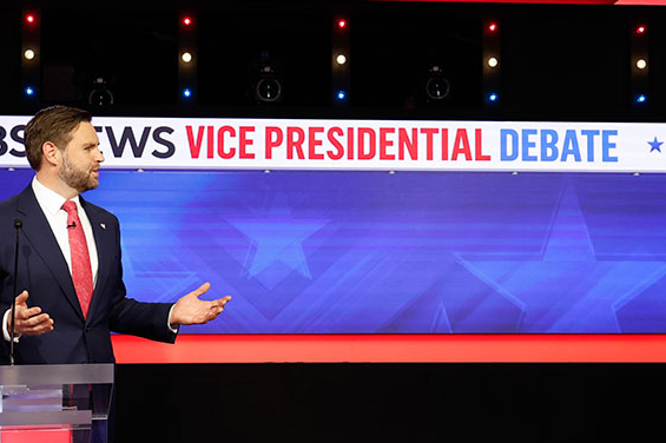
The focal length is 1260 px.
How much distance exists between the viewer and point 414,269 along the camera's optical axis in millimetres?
5076

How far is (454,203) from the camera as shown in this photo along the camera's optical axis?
506cm

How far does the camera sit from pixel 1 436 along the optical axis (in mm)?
2250

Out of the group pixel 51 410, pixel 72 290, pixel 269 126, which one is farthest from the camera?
pixel 269 126

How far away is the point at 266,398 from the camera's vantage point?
4.50 meters

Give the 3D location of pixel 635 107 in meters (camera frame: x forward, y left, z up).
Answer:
(5.09, -1.23, 0.46)

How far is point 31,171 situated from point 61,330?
209 cm

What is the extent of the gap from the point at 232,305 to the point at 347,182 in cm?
68

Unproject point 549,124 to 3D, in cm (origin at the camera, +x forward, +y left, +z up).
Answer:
(495, -86, 38)

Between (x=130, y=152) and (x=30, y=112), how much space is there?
0.43 m

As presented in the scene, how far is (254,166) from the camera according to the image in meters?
4.89

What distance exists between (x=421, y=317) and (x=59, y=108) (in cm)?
230

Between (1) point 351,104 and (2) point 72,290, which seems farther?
(1) point 351,104

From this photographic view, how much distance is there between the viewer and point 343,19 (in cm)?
513

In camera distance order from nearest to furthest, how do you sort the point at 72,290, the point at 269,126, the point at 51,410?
the point at 51,410, the point at 72,290, the point at 269,126

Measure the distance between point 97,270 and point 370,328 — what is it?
2.19 m

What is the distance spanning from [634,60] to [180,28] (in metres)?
1.84

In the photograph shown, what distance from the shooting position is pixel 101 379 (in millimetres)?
2210

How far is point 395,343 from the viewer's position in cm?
506

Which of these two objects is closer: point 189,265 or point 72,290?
point 72,290

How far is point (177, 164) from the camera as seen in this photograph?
4878 millimetres

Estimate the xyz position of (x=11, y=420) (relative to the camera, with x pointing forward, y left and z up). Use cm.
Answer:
(223, 56, -35)

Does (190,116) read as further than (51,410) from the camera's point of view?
Yes
